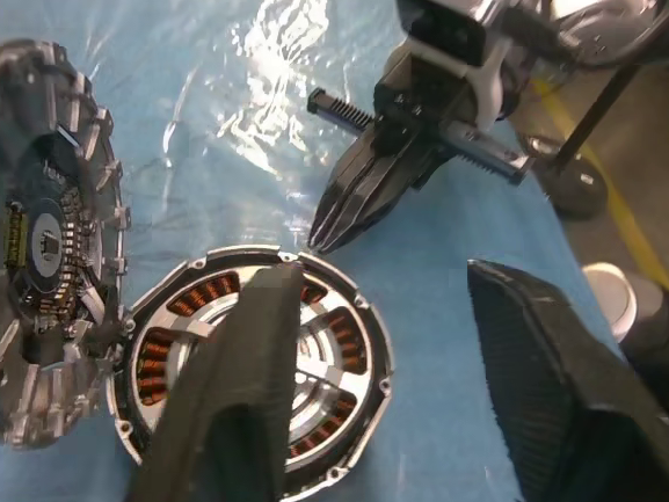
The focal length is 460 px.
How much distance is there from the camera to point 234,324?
74mm

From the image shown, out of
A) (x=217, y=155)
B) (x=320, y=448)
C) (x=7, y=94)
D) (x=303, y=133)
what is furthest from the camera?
(x=303, y=133)

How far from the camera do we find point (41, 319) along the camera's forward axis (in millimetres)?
112

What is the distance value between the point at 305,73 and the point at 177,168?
138 millimetres

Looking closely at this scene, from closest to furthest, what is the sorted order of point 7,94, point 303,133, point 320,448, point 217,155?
1. point 7,94
2. point 320,448
3. point 217,155
4. point 303,133

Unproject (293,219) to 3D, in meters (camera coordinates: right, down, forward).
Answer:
(-0.022, -0.017, 0.245)

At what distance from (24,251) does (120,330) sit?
4.9cm

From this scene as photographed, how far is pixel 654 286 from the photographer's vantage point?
0.355 meters

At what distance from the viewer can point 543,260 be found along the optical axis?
0.265 m

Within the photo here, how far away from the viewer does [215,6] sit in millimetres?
376

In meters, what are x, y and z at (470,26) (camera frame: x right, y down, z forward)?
(0.053, -0.087, 0.175)

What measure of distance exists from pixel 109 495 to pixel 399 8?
0.215 meters

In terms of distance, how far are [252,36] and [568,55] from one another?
255mm

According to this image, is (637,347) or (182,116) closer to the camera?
(182,116)

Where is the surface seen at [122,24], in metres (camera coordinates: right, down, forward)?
(-0.155, -0.166, 0.332)

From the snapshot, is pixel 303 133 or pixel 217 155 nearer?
pixel 217 155

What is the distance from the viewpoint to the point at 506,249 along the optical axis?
26.4 centimetres

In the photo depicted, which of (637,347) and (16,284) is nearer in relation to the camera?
(16,284)

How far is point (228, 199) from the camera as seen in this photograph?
0.245 m

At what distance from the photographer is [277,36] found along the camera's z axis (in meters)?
0.365

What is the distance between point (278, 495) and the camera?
74 mm

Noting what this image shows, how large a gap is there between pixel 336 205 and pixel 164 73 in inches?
6.97

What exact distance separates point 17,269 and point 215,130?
19.0 centimetres
